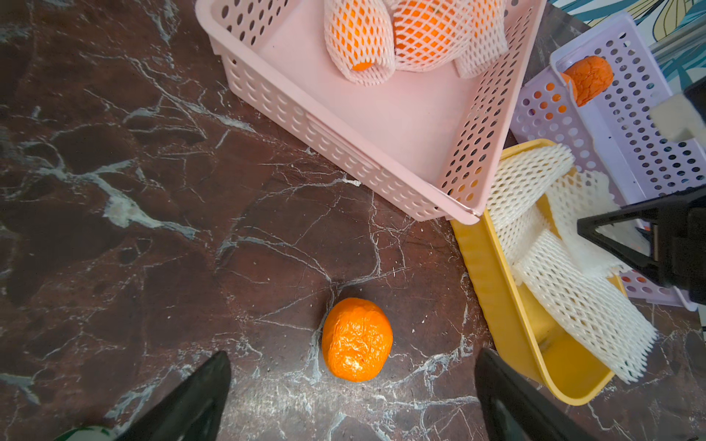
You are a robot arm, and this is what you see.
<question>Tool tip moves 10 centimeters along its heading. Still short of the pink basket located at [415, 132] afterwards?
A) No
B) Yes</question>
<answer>B)</answer>
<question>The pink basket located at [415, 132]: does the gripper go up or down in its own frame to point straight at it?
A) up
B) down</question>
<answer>A)</answer>
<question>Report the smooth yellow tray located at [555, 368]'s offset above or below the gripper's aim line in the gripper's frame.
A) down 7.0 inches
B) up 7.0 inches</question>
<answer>A)</answer>
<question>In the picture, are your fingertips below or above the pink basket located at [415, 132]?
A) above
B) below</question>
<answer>B)</answer>
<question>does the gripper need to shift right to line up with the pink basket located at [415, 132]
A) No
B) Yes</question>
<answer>B)</answer>
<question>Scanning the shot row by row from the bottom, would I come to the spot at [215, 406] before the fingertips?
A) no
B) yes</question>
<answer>B)</answer>
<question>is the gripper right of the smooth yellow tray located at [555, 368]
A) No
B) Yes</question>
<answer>A)</answer>
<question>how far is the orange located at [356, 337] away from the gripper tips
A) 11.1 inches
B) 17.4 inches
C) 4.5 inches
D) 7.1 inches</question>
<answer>C)</answer>
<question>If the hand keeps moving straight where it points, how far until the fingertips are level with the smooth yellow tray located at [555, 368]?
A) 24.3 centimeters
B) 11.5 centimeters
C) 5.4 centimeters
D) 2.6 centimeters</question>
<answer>B)</answer>
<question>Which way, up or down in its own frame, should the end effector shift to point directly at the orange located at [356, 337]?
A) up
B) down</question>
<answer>B)</answer>
